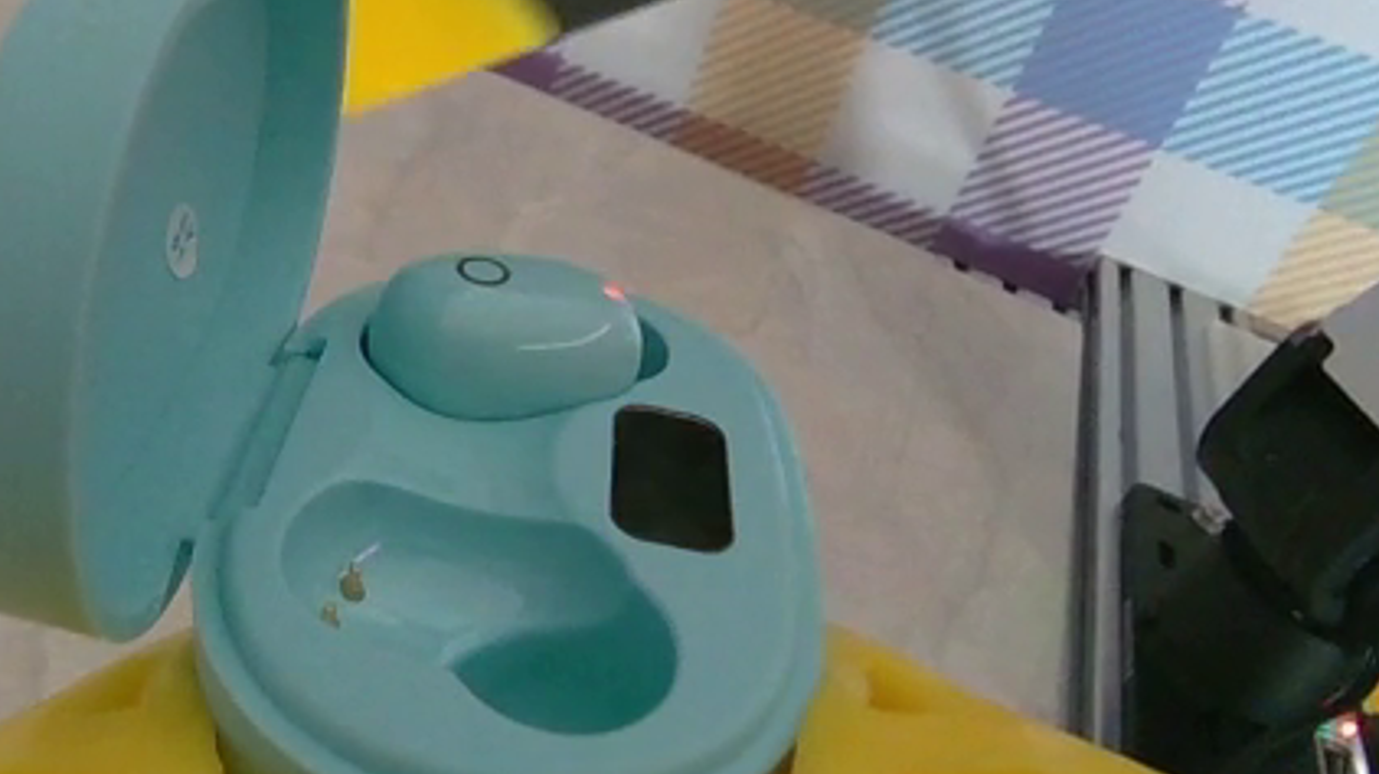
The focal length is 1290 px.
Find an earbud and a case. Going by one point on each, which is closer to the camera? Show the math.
Earbud: at (514, 344), depth: about 9.3 cm
Case: at (553, 769), depth: about 6.4 cm
Compare the depths: 6.4 < 9.3
Answer: case
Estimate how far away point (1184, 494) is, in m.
0.597
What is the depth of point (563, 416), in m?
0.094
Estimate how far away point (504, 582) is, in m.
0.083
